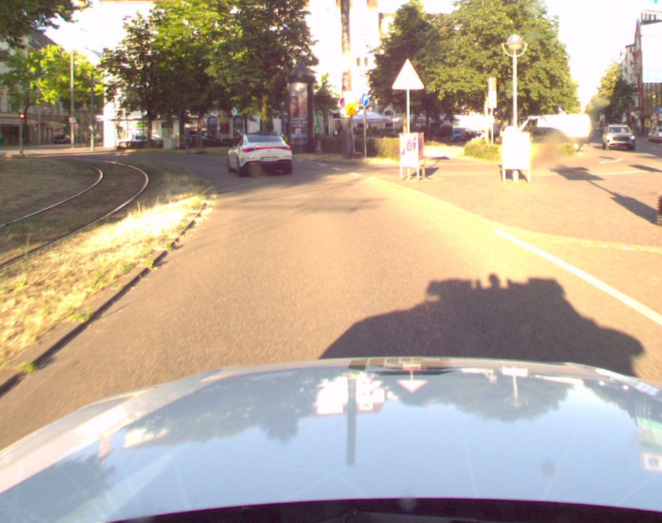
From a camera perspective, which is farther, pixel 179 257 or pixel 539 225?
pixel 539 225

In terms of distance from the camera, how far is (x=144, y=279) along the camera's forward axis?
704 cm

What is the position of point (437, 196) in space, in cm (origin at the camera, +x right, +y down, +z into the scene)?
(226, -135, 1297)

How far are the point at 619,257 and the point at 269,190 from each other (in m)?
10.7

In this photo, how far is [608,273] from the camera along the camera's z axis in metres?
6.17

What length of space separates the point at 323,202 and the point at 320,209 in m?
1.02

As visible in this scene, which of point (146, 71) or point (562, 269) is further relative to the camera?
point (146, 71)

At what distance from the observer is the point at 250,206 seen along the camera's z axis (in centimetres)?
1323

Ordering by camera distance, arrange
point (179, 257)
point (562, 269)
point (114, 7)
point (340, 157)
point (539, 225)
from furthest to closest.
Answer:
point (114, 7)
point (340, 157)
point (539, 225)
point (179, 257)
point (562, 269)

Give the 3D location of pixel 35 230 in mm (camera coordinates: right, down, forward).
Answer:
(-4750, -567, 10686)

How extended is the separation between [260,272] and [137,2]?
73.8m

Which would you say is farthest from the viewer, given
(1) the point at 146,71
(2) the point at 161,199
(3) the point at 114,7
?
(3) the point at 114,7

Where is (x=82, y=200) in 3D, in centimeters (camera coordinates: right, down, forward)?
(-593, -154, 1558)

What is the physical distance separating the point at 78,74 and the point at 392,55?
5141 centimetres

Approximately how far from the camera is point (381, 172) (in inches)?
824

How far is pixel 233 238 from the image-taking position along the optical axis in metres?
9.26

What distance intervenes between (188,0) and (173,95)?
22.7 feet

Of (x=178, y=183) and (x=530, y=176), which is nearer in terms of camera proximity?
(x=530, y=176)

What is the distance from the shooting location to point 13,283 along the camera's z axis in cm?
724

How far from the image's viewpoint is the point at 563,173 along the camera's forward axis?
19064 mm

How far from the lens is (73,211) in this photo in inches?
521

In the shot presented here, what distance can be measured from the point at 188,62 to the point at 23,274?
3734cm

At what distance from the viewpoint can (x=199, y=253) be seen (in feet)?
27.2
